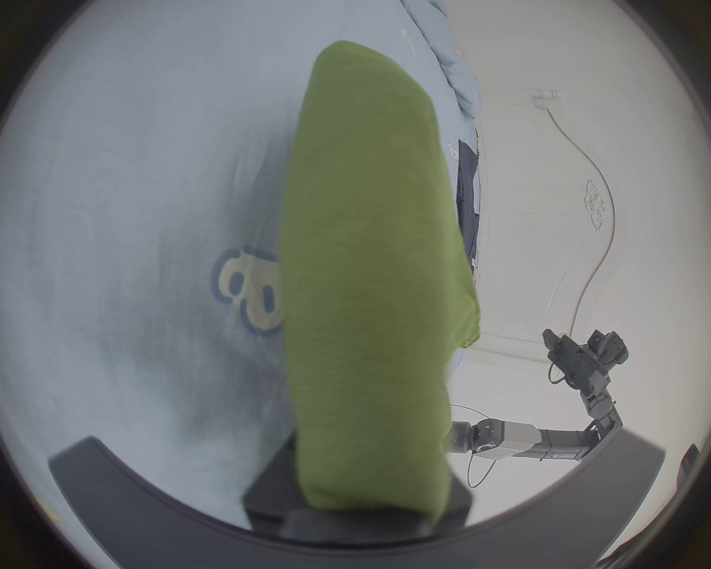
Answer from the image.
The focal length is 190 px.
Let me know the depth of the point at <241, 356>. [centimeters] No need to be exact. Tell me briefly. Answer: In this image, the depth of the point at <241, 356> is roughly 7 centimeters.
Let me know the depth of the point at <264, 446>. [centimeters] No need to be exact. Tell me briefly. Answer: In this image, the depth of the point at <264, 446> is roughly 8 centimeters.
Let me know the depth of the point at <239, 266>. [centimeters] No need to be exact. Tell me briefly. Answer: In this image, the depth of the point at <239, 266> is roughly 7 centimeters.
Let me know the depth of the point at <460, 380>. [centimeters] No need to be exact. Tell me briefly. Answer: In this image, the depth of the point at <460, 380> is roughly 75 centimeters.
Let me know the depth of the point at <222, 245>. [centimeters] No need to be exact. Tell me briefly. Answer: In this image, the depth of the point at <222, 245> is roughly 6 centimeters.
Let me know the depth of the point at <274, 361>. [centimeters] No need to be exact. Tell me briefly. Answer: In this image, the depth of the point at <274, 361> is roughly 9 centimeters.
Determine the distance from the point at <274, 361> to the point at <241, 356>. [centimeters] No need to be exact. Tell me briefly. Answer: The point at <274, 361> and the point at <241, 356> sit about 2 centimeters from each other.
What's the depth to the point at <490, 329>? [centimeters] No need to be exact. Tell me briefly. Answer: The point at <490, 329> is at a depth of 71 centimeters.
